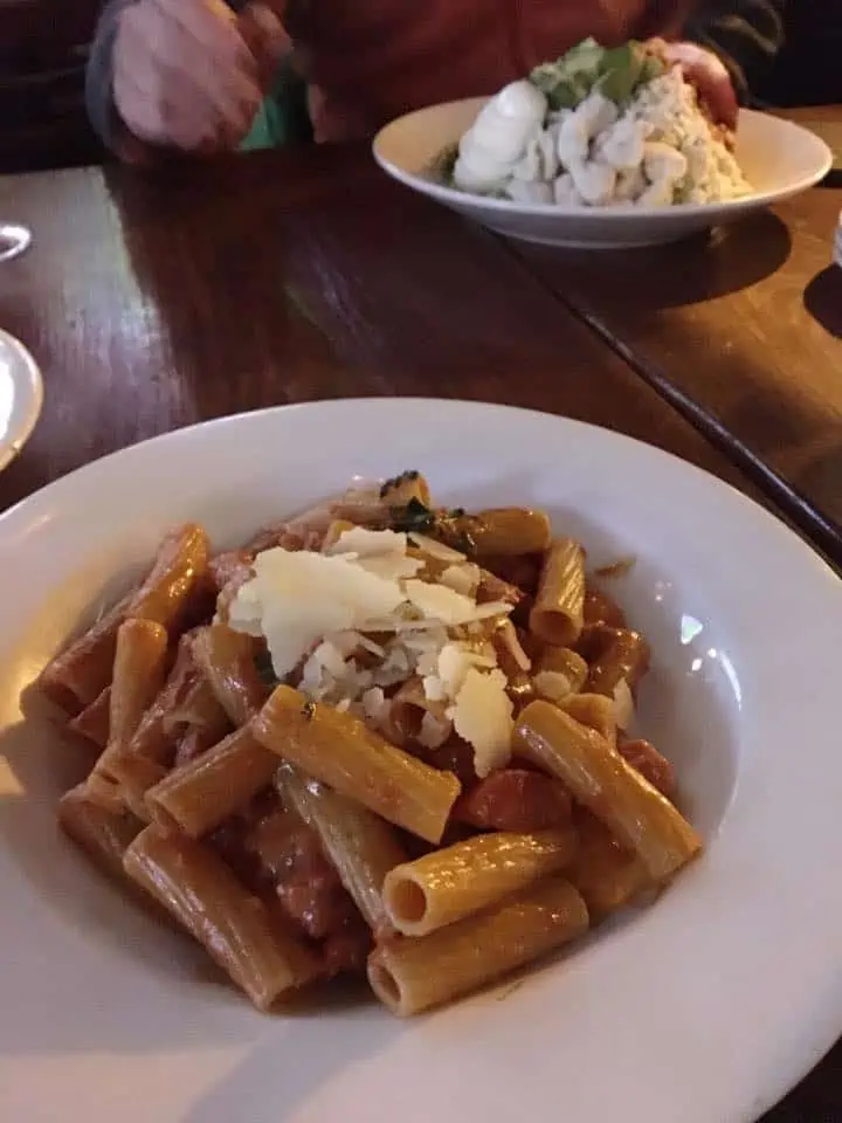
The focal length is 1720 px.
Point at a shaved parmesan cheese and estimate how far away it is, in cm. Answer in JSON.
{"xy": [306, 600], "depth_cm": 50.1}
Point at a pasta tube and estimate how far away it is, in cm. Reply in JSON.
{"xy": [476, 949], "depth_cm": 45.3}
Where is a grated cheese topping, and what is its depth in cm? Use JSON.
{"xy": [382, 634], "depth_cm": 51.0}
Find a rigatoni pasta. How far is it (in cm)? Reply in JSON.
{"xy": [372, 748], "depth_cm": 48.2}
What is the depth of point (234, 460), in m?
0.61
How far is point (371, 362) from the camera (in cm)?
71.8
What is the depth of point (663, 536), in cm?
56.8
